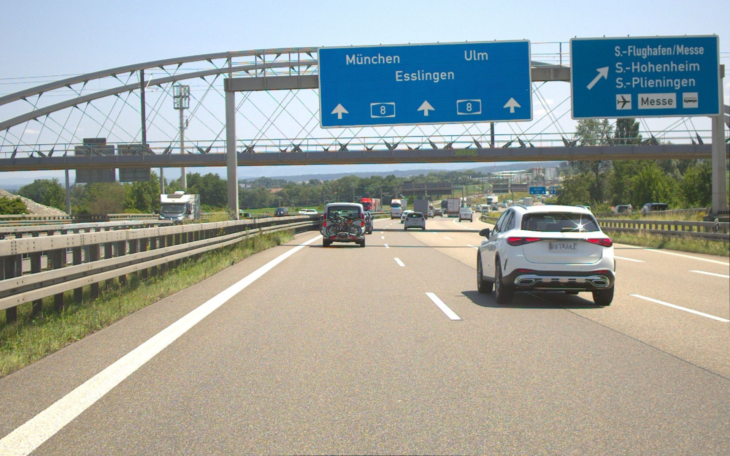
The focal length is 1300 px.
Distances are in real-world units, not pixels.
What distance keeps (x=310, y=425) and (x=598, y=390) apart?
326cm

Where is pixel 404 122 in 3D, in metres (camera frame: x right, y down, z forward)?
(1.83, -4.37, 56.74)

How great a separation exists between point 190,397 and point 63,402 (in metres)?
1.05

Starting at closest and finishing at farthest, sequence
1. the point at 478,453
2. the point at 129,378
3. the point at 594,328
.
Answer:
the point at 478,453 < the point at 129,378 < the point at 594,328

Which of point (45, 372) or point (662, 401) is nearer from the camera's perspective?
point (662, 401)

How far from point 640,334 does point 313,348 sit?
15.3 feet

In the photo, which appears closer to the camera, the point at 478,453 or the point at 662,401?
the point at 478,453

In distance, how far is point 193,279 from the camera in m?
27.2

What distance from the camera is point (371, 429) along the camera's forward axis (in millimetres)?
9282

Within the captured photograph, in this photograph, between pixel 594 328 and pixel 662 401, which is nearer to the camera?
pixel 662 401

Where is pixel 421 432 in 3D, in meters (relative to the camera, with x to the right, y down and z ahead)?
(0.41, 1.47, 9.22)

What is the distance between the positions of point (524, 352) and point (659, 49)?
1749 inches

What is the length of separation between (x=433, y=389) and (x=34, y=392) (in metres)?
3.41

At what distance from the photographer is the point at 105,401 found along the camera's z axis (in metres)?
10.5

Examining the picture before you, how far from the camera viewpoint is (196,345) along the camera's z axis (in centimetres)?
1486

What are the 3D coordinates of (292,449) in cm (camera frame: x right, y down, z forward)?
(-46, 147, 853)

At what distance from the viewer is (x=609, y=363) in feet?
44.4

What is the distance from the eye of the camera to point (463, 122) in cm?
5671

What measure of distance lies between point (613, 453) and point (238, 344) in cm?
728

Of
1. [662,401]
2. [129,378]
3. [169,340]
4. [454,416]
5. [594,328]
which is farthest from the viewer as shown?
[594,328]

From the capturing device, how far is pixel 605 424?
9692mm

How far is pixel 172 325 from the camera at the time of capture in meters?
17.3

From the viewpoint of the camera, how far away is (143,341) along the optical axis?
1525cm
